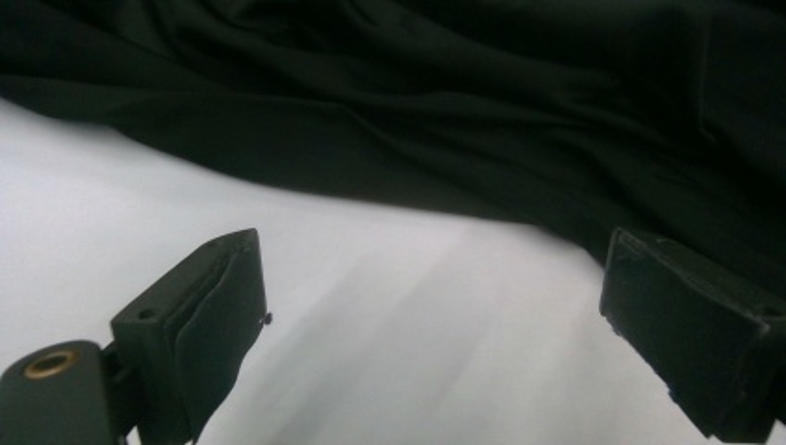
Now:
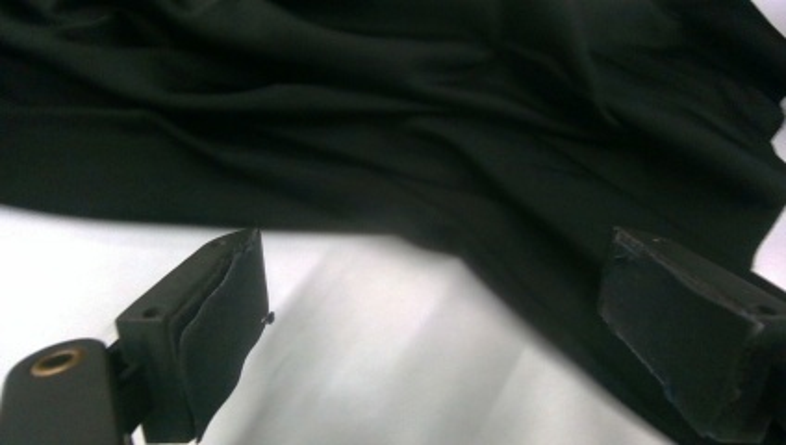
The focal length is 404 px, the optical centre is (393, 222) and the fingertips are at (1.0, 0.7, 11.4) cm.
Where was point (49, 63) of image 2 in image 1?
[255, 64]
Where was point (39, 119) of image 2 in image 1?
[250, 107]
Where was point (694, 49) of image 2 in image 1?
out of view
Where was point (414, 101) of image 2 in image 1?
[555, 114]
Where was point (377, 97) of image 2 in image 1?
[520, 111]
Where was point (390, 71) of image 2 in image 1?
[534, 90]
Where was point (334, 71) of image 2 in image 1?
[486, 86]
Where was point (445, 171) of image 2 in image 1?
[579, 176]
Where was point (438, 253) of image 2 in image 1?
[568, 243]
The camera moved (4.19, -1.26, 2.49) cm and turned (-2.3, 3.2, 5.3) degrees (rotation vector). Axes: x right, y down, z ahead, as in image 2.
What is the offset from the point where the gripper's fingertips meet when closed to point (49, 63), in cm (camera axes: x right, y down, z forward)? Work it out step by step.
Match in image 1: (255, 64)
Lens distortion: small
Without the rotation = (255, 64) rotated by (2.3, -3.2, -5.3) degrees = (211, 56)
Disparity in x = 211 - 49 = 162 px
Pixels from centre = 211 - 393 = -182 px
Depth = (focal length * move right - pixels from centre * move ahead) / disparity = (404 * 4.19 - (-182) * 2.49) / 162 = (1692.76 - (-453.18)) / 162 = 2145.94 / 162 = 13.2 cm
Right of the camera ~ -11.4 cm
Down from the camera ~ -5.3 cm
From the fingertips = (right, down, depth) - fingertips = (-11.4, -5.3, 13.2) - (1.0, 0.7, 11.4) = (-12.4, -6.0, 1.8) cm
Is that point where the fingertips would close? no
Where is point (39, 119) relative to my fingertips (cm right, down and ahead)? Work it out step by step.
Match in image 1: (250, 107)
Lens distortion: small
Without the rotation = (250, 107) rotated by (2.3, -3.2, -5.3) degrees = (211, 102)
Disparity in x = 211 - 39 = 172 px
Pixels from centre = 211 - 393 = -182 px
Depth = (focal length * move right - pixels from centre * move ahead) / disparity = (404 * 4.19 - (-182) * 2.49) / 172 = (1692.76 - (-453.18)) / 172 = 2145.94 / 172 = 12.5 cm
Right of the camera = (x - centre x) * depth / focal length = (39 - 393) * 12.5 / 404 = -11.0 cm
Down from the camera = (y - centre y) * depth / focal length = (119 - 222) * 12.5 / 404 = -3.2 cm
From the fingertips = (right, down, depth) - fingertips = (-11.0, -3.2, 12.5) - (1.0, 0.7, 11.4) = (-12.0, -3.9, 1.1) cm
Is that point where the fingertips would close? no
